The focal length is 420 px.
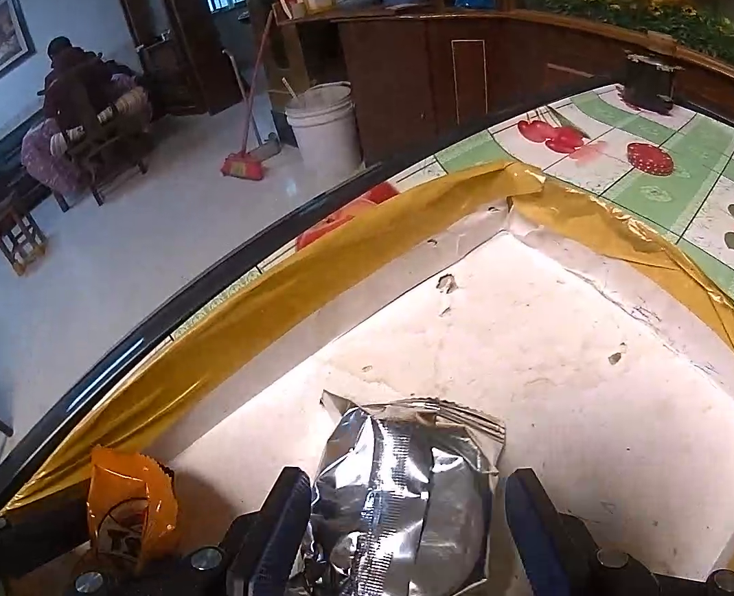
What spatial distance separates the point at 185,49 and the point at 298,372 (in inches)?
142.87

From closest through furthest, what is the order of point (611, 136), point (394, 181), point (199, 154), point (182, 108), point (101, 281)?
point (394, 181) < point (611, 136) < point (101, 281) < point (199, 154) < point (182, 108)

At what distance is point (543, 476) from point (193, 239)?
188.4 cm

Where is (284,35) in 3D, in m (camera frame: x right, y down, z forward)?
(-0.406, -1.247, 1.688)

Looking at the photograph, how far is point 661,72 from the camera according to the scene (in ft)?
1.049

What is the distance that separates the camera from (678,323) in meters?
0.146

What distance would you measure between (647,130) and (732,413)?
1.009 ft

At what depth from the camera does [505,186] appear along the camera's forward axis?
19.3 centimetres

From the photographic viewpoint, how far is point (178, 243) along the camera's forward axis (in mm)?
1800

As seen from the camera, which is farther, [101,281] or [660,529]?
[101,281]

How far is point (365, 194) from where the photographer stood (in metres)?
0.251

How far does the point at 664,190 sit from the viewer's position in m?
0.243

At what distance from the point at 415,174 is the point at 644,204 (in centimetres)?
15.4

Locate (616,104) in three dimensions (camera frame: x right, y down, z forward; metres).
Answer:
(0.253, -0.218, 0.359)

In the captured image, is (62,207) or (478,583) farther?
(62,207)

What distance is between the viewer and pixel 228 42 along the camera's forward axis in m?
3.150

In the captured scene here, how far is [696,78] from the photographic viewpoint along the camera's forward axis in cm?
70.9

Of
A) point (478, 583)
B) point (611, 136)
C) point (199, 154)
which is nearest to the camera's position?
point (478, 583)

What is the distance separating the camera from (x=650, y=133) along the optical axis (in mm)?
311

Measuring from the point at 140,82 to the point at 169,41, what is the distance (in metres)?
0.684

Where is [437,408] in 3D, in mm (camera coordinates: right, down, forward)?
(25, 38, 143)

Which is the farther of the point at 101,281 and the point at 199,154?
the point at 199,154

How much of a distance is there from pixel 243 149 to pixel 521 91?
1.466 meters
